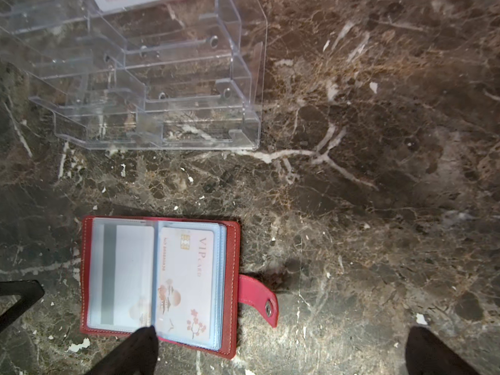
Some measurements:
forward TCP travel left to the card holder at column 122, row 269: 119 mm
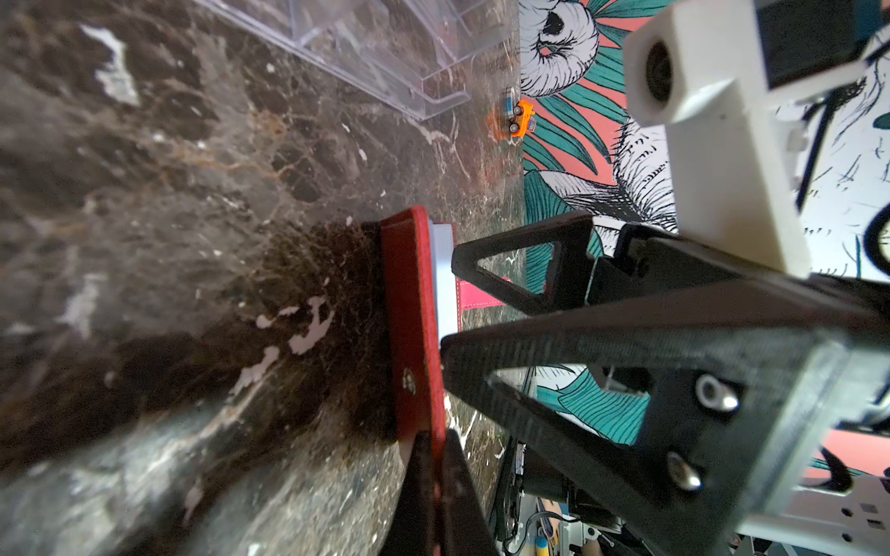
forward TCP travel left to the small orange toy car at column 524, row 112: 423 mm
